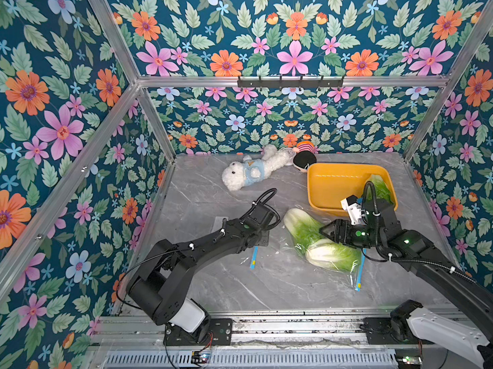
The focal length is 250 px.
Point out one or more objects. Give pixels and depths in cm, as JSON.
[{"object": "white plush bunny blue shirt", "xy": [235, 175], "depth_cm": 104.0}, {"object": "black striped plush toy", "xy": [304, 155], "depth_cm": 113.4}]
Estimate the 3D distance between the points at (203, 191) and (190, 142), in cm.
27.4
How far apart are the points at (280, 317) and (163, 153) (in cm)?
90.8
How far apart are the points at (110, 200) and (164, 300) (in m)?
0.569
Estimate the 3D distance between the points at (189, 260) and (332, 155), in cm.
93.4
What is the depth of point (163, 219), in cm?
101.1
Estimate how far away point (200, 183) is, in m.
1.125
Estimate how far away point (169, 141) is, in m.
1.198
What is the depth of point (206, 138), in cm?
118.6
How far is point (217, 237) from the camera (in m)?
0.552
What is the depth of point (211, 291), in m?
0.835
